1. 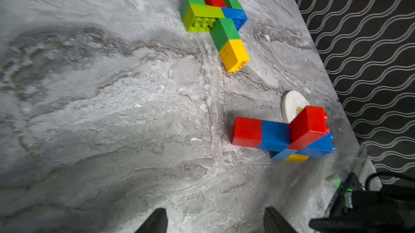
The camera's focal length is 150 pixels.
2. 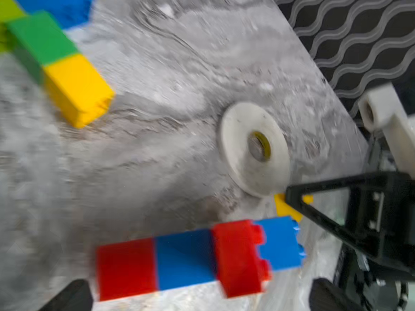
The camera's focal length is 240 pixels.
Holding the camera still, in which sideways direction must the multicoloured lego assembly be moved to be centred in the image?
Right

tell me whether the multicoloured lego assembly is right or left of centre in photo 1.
Right

